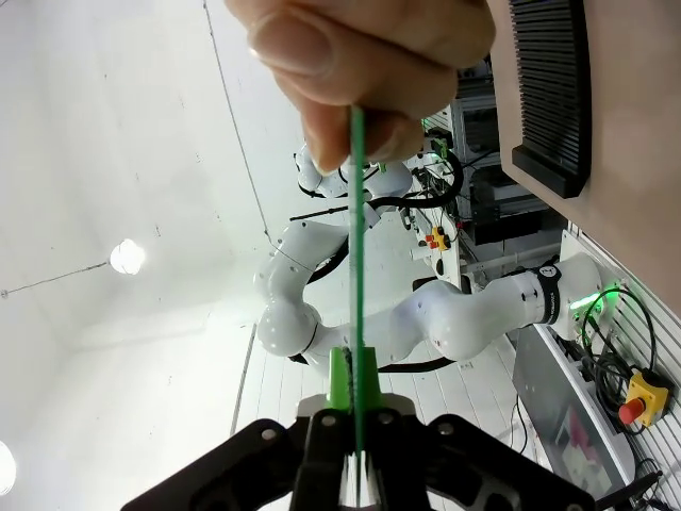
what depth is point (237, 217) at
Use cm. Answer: around 521.4 centimeters
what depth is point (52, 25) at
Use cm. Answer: around 326.2 centimeters
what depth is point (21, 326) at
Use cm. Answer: around 350.0 centimeters
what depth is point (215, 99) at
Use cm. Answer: around 433.7 centimeters
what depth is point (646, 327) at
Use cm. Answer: around 54.2 centimeters
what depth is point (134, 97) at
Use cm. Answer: around 405.7 centimeters
